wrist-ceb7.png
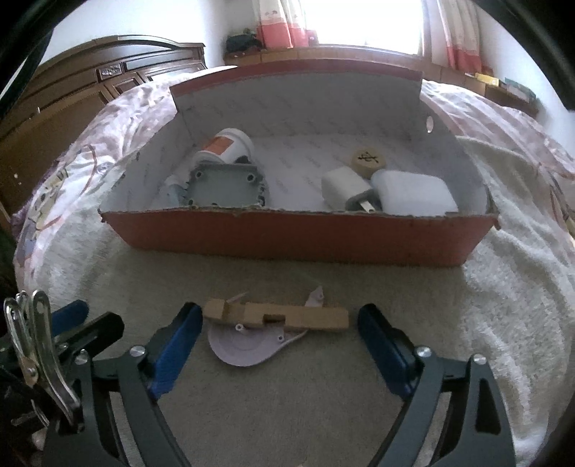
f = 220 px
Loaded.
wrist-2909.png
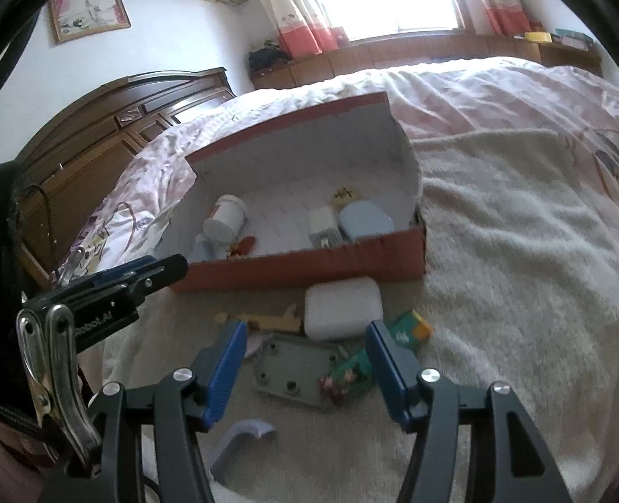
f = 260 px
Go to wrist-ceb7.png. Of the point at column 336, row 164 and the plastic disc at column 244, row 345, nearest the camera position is the plastic disc at column 244, row 345.
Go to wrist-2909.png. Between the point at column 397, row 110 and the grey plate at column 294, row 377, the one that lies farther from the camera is the point at column 397, row 110.
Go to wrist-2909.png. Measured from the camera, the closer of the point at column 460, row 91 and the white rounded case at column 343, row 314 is the white rounded case at column 343, row 314.
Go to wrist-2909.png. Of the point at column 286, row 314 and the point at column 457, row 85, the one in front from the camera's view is the point at column 286, row 314.
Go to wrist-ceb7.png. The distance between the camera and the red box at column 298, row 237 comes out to 11.2 centimeters.
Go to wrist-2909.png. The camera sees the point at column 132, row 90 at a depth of 94.0 centimeters.
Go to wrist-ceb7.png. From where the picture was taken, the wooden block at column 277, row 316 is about 10.7 centimeters away.
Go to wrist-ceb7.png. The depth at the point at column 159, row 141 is 19.2 centimeters.
